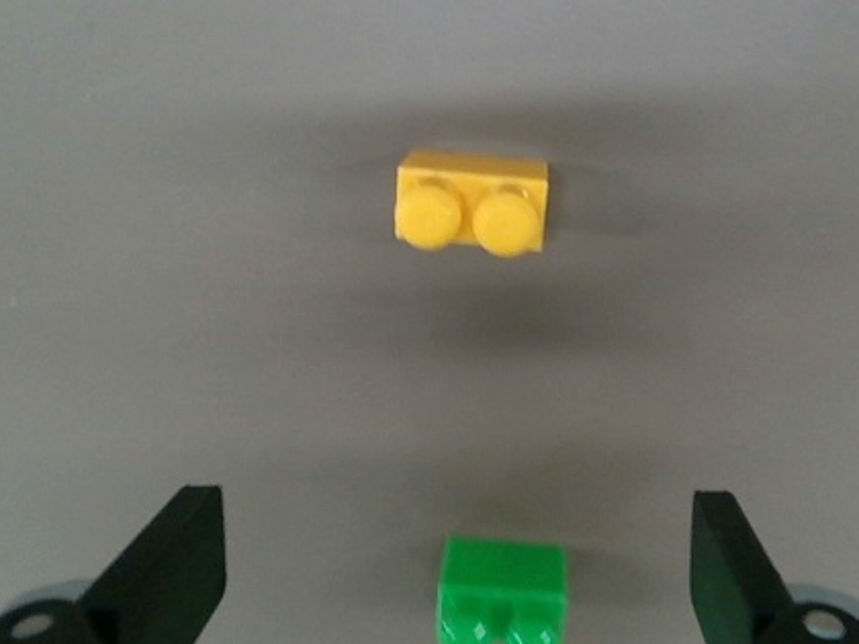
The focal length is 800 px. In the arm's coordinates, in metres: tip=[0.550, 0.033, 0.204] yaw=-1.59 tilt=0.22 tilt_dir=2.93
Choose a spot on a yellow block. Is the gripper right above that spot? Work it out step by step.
Yellow block: at (467, 199)
Where the gripper would land: (502, 240)
Error right in the image ~ -0.014 m
Error up in the image ~ 0.014 m
Image right, in the arm's axes = (cos(yaw), sin(yaw)) = (cos(-1.59), sin(-1.59)) = (-0.019, -1.000)
Image up, in the arm's axes = (-sin(yaw), cos(yaw)) = (1.000, -0.019)
Move = error right * image right + error up * image up = -0.014 * (-0.019, -1.000) + 0.014 * (1.000, -0.019) = (0.014, 0.014) m
Target = tip + move = (0.550, 0.033) + (0.014, 0.014) = (0.564, 0.047) m
Length of the move = sqrt(0.014**2 + 0.014**2) = 0.01980 m
Lined up (within 0.02 m)? 0.01980 < 0.02, so yes
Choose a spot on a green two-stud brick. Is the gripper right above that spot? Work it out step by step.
Green two-stud brick: at (502, 591)
Where the gripper would land: (502, 240)
Error right in the image ~ -0.004 m
Error up in the image ~ -0.187 m
Image right, in the arm's axes = (cos(yaw), sin(yaw)) = (cos(-1.59), sin(-1.59)) = (-0.019, -1.000)
Image up, in the arm's axes = (-sin(yaw), cos(yaw)) = (1.000, -0.019)
Move = error right * image right + error up * image up = -0.004 * (-0.019, -1.000) + (-0.187) * (1.000, -0.019) = (-0.187, 0.008) m
Target = tip + move = (0.550, 0.033) + (-0.187, 0.008) = (0.363, 0.041) m
Length of the move = sqrt((-0.187)**2 + 0.008**2) = 0.187 m
Lined up (within 0.02 m)? 0.187 >= 0.02, so no
